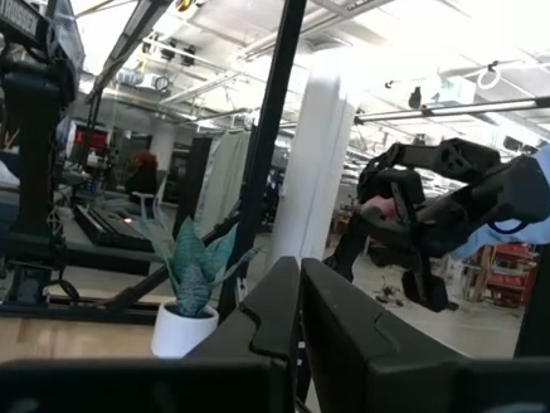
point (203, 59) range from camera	4.69 m
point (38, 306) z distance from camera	0.64 m
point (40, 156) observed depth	0.57 m
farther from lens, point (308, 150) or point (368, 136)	Point (368, 136)
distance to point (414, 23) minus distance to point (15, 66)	3.07 m
